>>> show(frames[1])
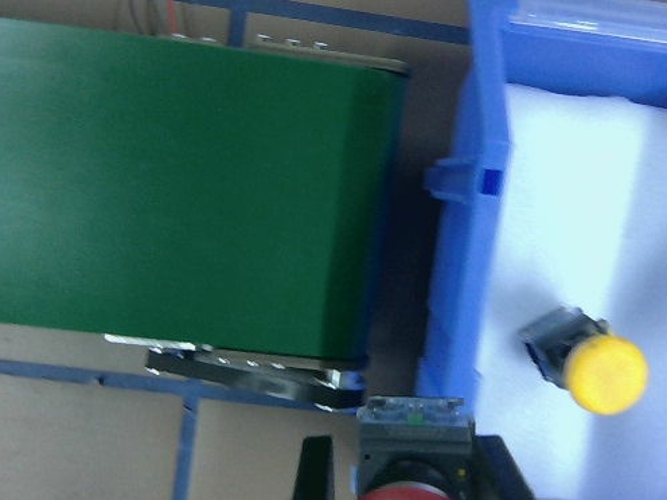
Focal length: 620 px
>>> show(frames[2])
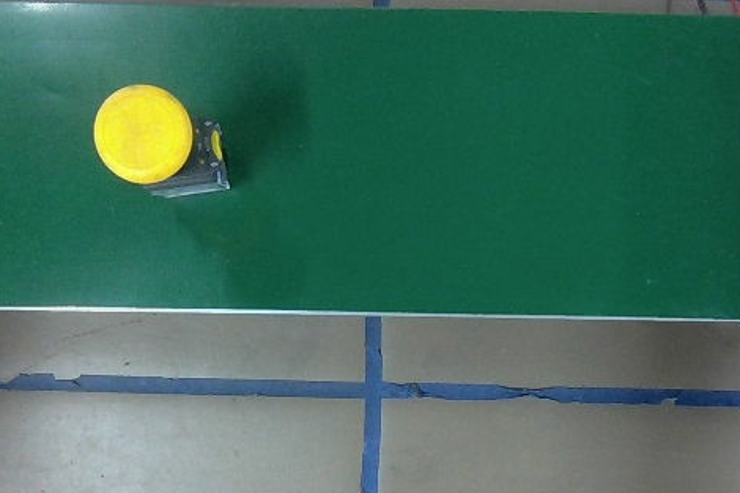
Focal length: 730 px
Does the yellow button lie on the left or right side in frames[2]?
left
